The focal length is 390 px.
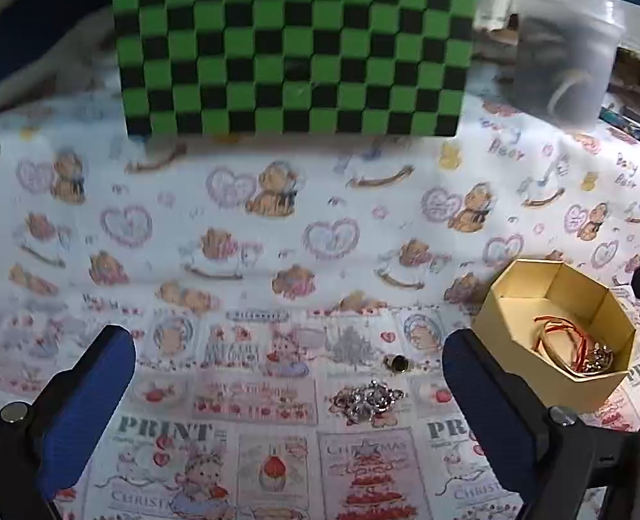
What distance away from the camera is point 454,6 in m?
0.148

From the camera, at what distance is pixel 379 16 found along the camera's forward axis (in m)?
0.150

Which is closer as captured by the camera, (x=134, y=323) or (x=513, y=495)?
(x=513, y=495)

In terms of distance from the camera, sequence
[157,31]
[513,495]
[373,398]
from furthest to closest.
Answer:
[373,398]
[513,495]
[157,31]

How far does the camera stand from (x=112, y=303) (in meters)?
0.263

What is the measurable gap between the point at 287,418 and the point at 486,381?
0.145m

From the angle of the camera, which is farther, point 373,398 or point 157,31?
point 373,398

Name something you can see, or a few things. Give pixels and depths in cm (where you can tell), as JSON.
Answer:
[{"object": "worktop", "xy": [271, 411], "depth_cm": 21.0}, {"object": "green checkered box", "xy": [294, 11], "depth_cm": 14.5}, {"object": "small dark ring", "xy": [398, 362]}]

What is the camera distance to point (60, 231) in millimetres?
222

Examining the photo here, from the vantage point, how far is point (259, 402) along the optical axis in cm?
21.4

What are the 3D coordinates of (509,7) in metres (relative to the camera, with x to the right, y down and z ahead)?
(0.140, -0.172, 0.211)

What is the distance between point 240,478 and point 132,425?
0.223 feet

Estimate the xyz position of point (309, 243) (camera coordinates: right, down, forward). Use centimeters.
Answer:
(-0.7, -1.1, 24.9)

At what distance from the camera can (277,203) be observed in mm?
229

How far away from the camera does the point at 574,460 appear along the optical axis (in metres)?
0.058

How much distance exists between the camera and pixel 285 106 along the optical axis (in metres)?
0.174

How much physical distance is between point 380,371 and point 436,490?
3.43 inches

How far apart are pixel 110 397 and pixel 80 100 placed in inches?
9.39
